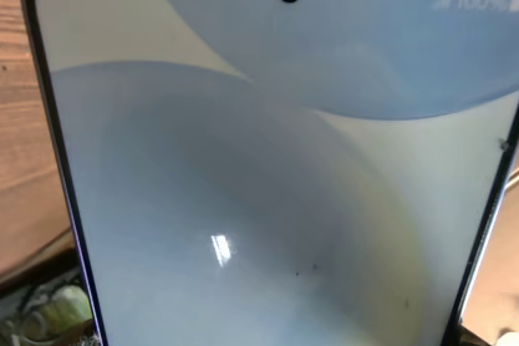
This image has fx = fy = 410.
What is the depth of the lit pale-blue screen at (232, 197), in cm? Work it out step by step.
Physical size ≈ 7.5 cm
Edge pixels: (67, 197), (500, 197)
Size in pixels = 500 − 67 = 433 px
Depth = focal length × physical size ÷ size in pixels = 410 × 7.5 ÷ 433 = 7.1 cm
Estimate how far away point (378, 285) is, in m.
0.078
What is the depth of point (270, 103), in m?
0.064
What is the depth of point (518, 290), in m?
0.907
